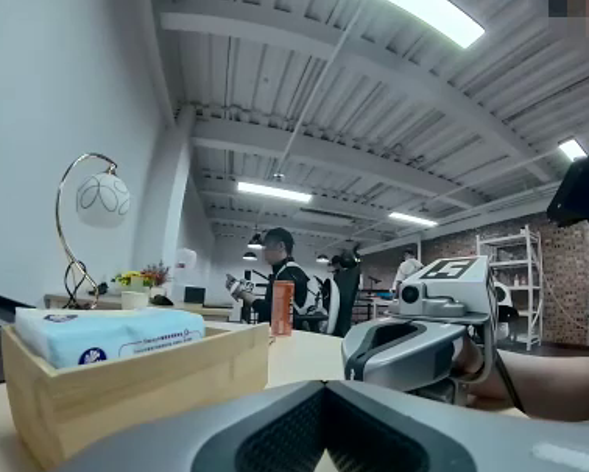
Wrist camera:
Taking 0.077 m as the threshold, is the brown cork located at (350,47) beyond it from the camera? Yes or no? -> I can't tell, because I don't see any brown cork.
